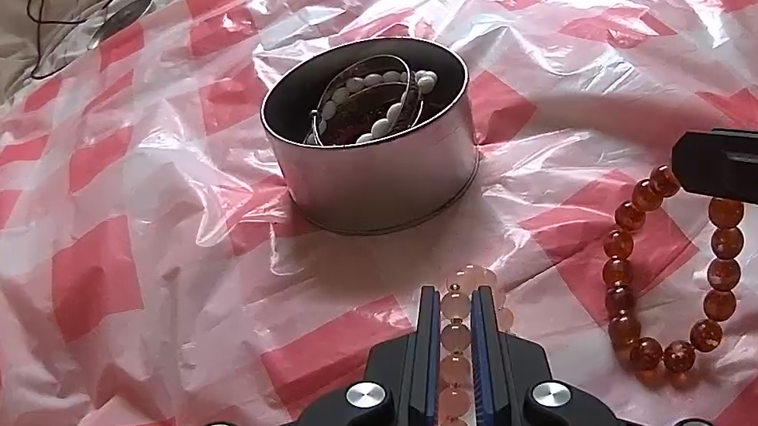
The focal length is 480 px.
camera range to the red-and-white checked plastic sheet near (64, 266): 189 mm.
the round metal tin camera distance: 190 mm.
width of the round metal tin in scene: 86 mm.
